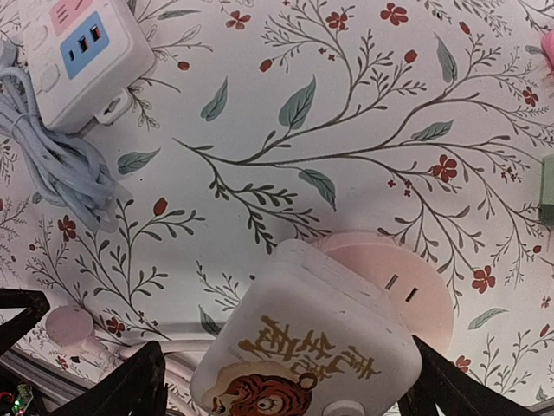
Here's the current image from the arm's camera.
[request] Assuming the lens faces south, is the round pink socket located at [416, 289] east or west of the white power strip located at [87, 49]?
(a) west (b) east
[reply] a
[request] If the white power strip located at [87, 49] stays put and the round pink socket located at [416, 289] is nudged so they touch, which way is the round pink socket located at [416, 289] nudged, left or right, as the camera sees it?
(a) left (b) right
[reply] a
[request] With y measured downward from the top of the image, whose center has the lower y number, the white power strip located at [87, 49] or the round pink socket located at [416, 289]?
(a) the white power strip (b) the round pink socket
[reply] a
